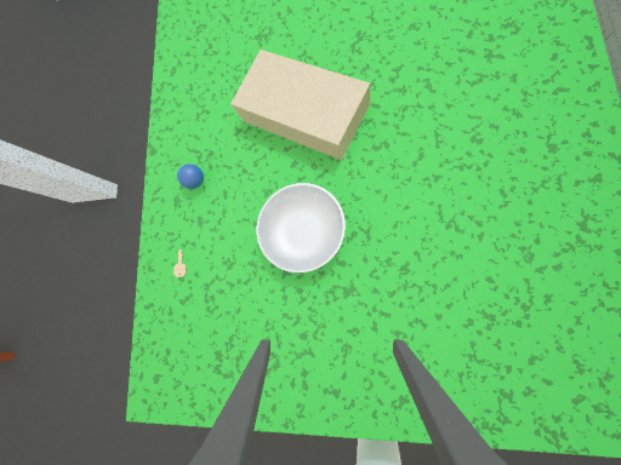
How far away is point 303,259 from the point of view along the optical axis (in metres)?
0.417

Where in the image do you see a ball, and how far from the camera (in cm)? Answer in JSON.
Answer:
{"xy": [189, 176], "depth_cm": 45.1}

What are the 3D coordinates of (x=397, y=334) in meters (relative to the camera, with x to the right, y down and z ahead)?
(0.121, 0.143, 0.381)

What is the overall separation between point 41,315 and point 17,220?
2.208ft

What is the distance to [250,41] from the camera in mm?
521

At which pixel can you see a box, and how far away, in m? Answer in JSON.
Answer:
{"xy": [302, 103], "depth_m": 0.416}

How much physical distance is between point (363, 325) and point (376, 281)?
6.5 cm

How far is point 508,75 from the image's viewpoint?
41.1 centimetres

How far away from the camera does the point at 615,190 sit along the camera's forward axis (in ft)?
1.171

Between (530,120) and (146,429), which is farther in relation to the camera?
(146,429)

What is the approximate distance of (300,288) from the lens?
0.420m

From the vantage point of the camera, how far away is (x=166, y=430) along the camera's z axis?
1340mm

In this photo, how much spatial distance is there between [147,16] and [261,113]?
2.183 metres

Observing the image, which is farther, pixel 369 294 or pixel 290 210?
pixel 290 210

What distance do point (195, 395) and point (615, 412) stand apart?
0.546 metres

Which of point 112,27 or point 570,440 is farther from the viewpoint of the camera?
point 112,27

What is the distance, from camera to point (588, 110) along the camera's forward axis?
0.380 metres

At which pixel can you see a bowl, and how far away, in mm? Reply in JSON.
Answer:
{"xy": [301, 228], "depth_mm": 432}

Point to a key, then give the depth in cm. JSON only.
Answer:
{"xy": [180, 267], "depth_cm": 46.6}

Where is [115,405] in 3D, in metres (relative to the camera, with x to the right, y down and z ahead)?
(-1.008, 0.895, 1.418)

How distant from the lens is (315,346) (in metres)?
0.401
